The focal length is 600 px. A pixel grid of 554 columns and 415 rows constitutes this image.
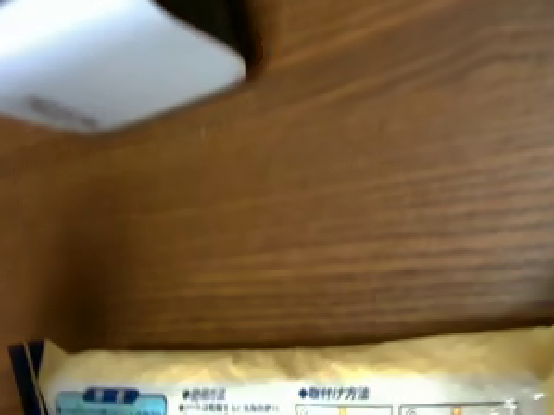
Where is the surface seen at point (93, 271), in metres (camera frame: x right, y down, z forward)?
(-0.075, 0.027, 0.263)

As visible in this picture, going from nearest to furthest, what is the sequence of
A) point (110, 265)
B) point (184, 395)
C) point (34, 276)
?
point (184, 395)
point (110, 265)
point (34, 276)

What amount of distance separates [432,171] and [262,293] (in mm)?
75

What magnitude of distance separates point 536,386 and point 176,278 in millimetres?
140

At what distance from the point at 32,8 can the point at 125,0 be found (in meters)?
0.03

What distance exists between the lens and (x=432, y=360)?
0.531 feet

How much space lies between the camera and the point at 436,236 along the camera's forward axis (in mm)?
173

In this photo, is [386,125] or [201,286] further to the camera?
[201,286]

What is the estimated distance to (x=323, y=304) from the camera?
19.7cm

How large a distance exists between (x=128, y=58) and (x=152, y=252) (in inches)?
3.27

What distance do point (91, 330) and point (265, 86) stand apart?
0.436 ft

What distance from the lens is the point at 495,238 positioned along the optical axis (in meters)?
0.16

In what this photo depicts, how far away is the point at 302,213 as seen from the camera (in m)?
0.20

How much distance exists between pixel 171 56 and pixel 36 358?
0.442 ft

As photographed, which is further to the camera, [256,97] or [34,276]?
[34,276]

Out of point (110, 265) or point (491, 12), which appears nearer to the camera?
point (491, 12)

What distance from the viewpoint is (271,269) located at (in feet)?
0.69

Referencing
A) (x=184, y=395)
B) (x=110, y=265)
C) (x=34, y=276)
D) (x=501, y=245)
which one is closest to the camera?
(x=501, y=245)

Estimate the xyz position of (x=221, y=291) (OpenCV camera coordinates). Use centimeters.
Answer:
(-1.9, 3.1, 22.2)

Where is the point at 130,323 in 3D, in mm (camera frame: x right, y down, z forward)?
(-58, 47, 252)

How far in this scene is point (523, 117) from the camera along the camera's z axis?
0.16 metres

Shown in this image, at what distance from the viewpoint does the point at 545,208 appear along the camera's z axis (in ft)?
0.51

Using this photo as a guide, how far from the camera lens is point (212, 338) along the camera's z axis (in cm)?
22.6
